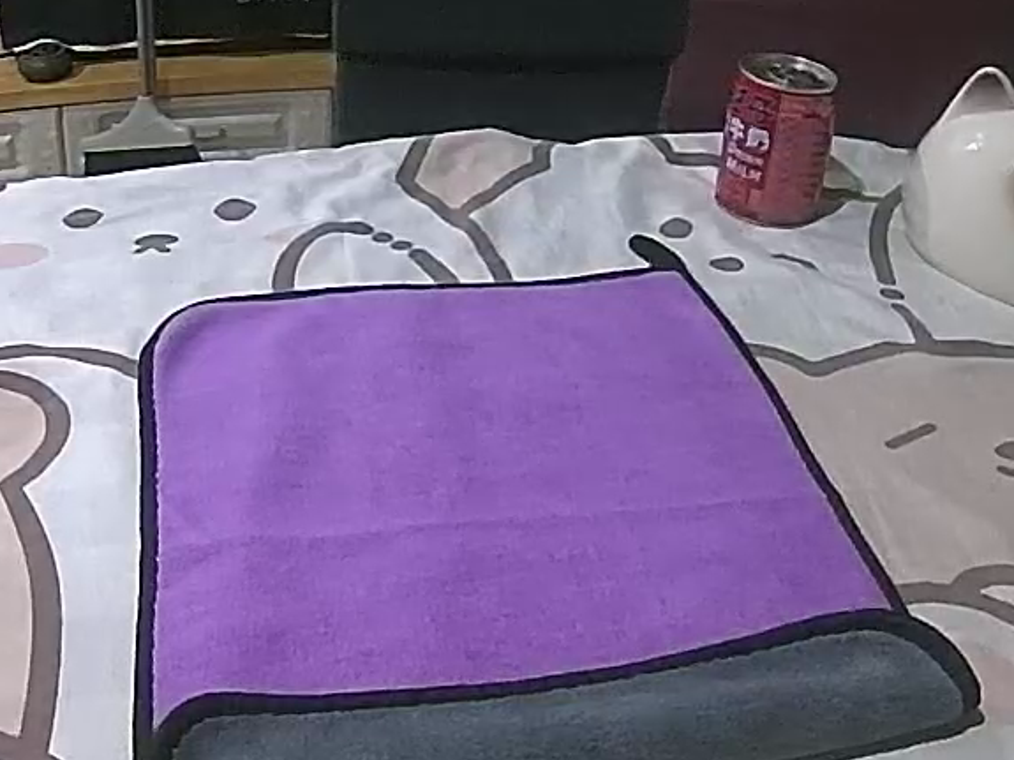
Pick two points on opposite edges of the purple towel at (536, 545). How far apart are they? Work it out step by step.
Real size ~ 28.9 cm
Endpoints: (143, 585), (844, 515)
Apparent size = sqrt((844 - 143)**2 + (585 - 515)**2) = 704 px
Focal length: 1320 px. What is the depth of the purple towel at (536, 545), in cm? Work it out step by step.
Depth = focal length * real size / apparent size = 1320 * 28.9 / 704 = 54.2 cm
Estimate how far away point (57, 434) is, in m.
0.561
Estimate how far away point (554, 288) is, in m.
0.674
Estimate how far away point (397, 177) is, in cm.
76.4
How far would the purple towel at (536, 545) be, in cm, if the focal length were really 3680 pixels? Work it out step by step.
Depth = focal length * real size / apparent size = 3680 * 28.9 / 704 = 151.1 cm
